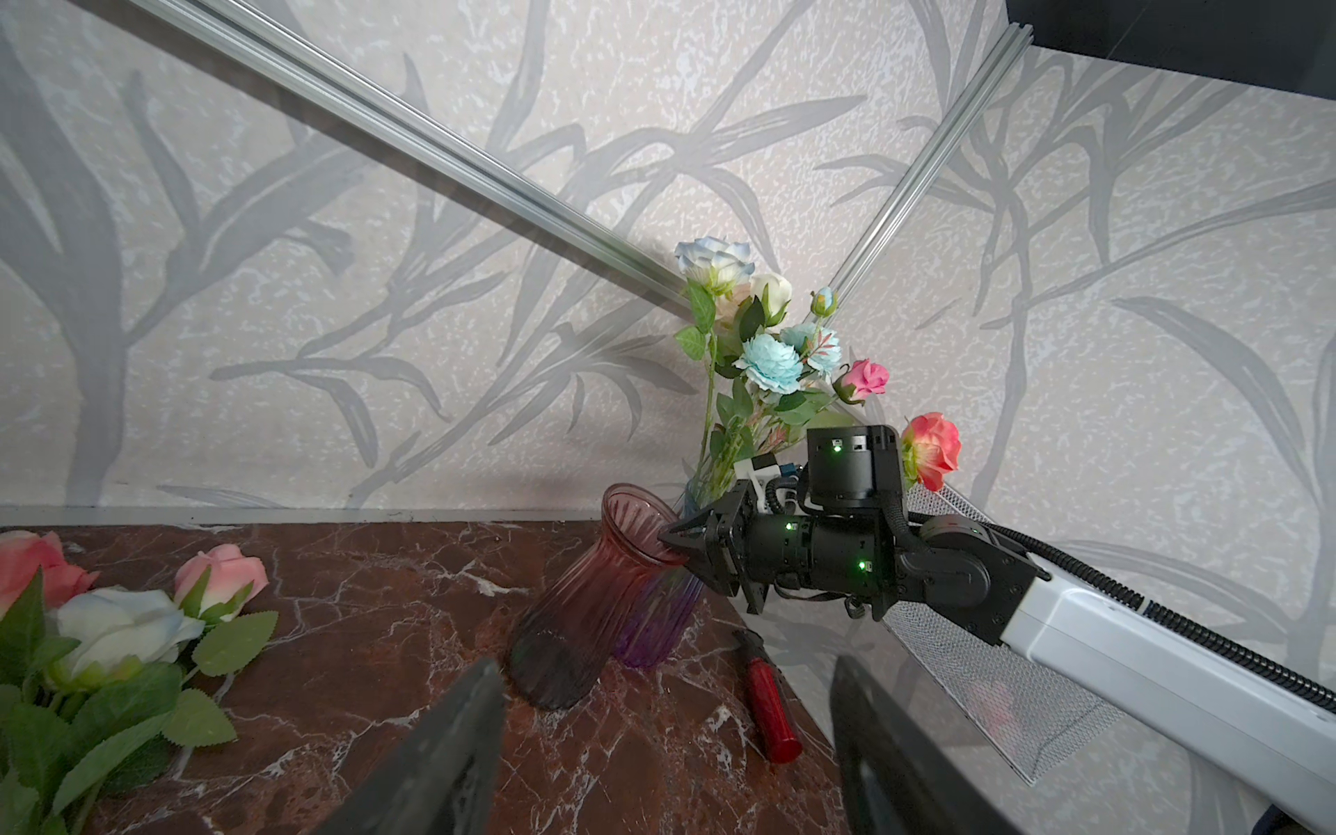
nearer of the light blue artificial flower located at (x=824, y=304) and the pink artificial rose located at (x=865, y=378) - the light blue artificial flower
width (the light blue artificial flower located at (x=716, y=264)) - 0.074 m
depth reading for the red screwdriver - 0.587 m
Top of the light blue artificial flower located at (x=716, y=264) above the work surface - 0.453 m
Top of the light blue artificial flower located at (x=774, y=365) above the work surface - 0.401 m
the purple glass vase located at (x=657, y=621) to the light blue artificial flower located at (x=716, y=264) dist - 0.400 m
